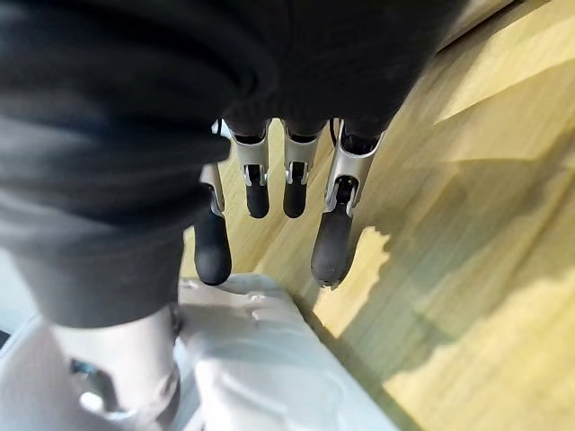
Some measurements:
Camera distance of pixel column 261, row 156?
121 mm

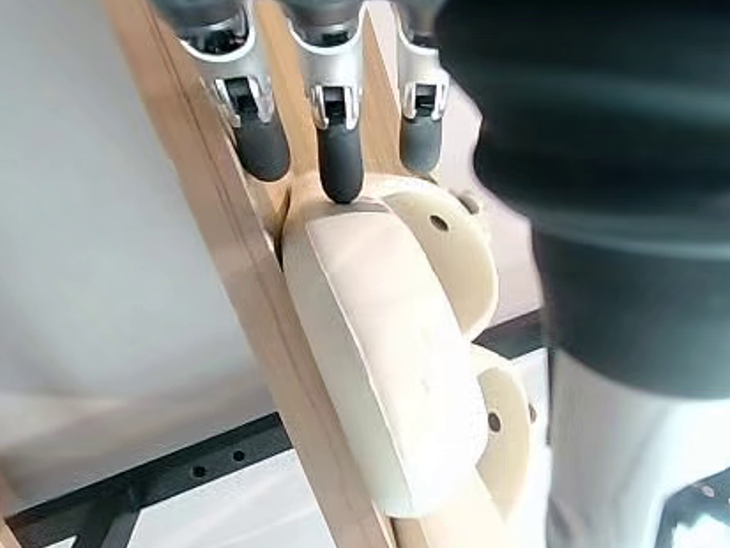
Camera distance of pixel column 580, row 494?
81 mm

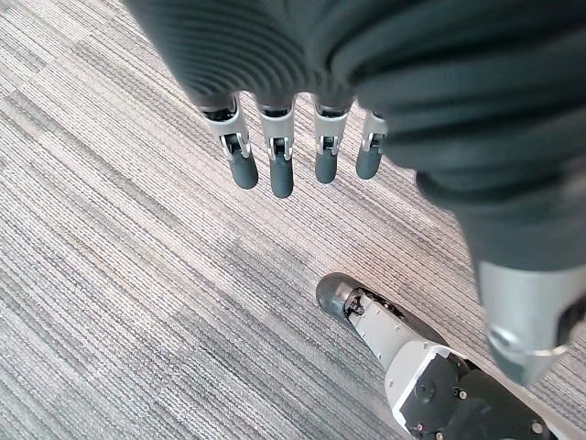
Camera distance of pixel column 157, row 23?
53 mm

